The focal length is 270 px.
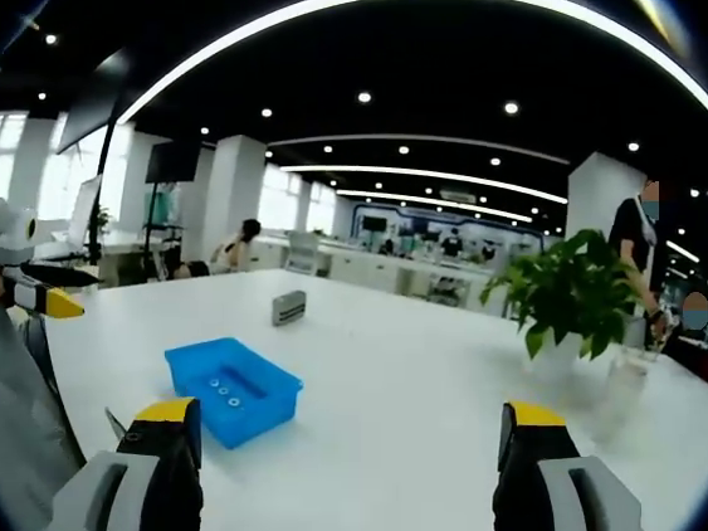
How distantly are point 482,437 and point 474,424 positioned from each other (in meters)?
0.030

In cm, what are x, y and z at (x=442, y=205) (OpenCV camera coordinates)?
(172.4, -117.9, 493.2)

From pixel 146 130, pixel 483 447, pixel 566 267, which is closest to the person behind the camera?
pixel 483 447

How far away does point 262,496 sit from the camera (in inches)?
6.34

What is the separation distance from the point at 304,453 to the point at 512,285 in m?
0.534

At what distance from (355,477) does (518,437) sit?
220mm

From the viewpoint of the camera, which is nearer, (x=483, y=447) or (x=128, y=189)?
(x=483, y=447)

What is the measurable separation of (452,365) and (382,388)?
19.7cm

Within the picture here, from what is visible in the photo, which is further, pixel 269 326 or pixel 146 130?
pixel 146 130

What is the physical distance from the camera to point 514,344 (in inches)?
26.57

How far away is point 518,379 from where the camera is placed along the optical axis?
453mm

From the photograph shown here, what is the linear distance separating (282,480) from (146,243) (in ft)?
6.581

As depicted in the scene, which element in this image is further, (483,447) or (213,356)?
(213,356)

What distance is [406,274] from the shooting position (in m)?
3.169

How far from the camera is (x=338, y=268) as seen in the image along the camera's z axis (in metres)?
3.012

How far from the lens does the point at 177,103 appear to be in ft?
9.082

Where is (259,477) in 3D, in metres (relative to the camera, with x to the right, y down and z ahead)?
(-0.090, 0.203, 0.184)

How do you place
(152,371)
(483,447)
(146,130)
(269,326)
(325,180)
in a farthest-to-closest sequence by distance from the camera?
(325,180) → (146,130) → (269,326) → (152,371) → (483,447)

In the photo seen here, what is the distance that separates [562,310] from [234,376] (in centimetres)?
57.2

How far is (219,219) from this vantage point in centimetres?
388.9

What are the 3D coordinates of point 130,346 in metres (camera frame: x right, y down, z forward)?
(-0.401, 0.140, 0.334)

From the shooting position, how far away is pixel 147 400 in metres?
0.233

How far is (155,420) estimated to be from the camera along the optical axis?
0.064 meters
